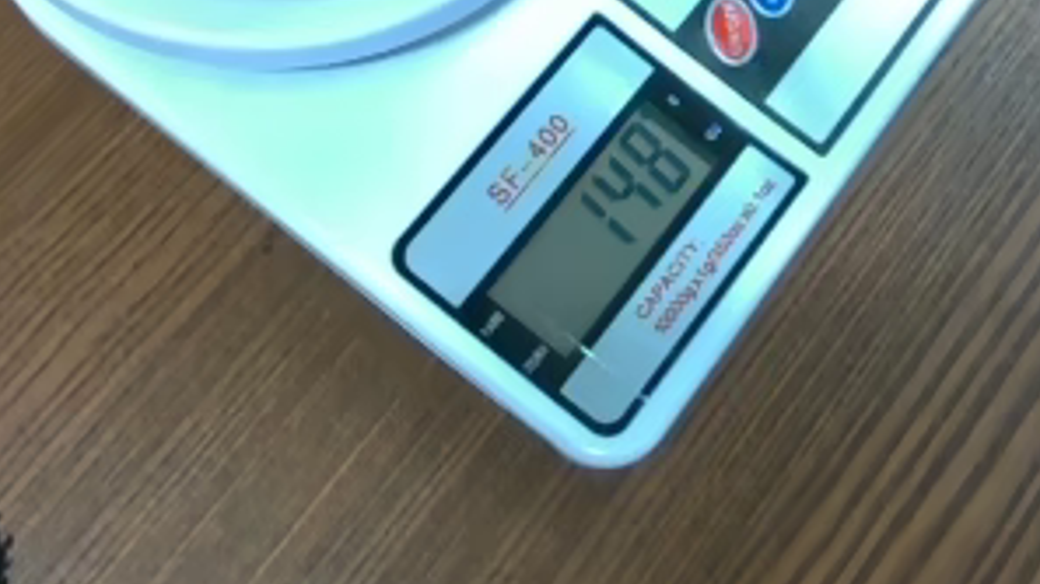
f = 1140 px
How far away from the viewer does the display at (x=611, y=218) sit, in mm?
226 mm

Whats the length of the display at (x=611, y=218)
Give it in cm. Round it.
5 cm

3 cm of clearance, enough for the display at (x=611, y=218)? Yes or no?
yes

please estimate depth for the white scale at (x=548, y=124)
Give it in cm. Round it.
23 cm

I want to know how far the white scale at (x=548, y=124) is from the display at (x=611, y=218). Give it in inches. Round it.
1 in

